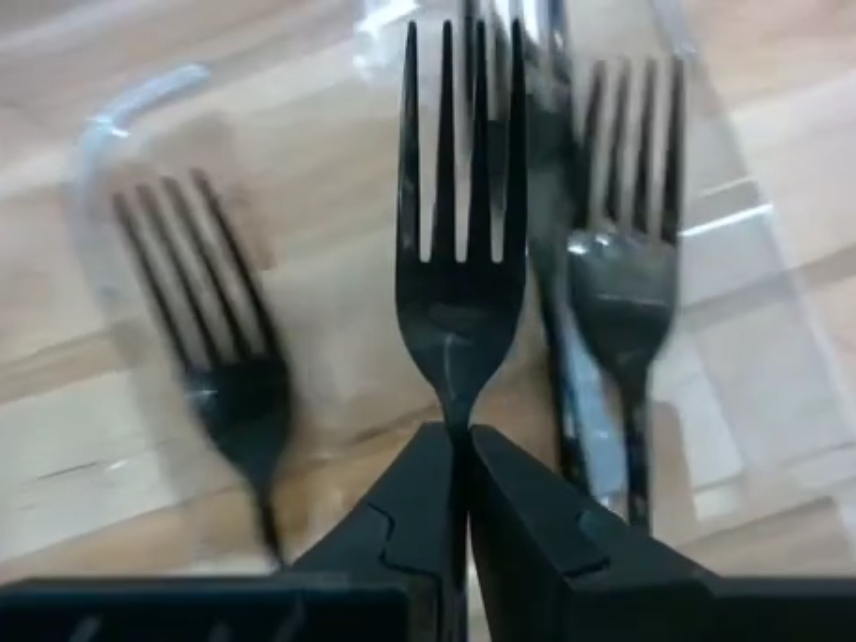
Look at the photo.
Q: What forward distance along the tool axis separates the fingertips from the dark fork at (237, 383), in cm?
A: Approx. 2.8cm
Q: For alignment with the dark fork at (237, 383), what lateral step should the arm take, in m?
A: 0.047m left
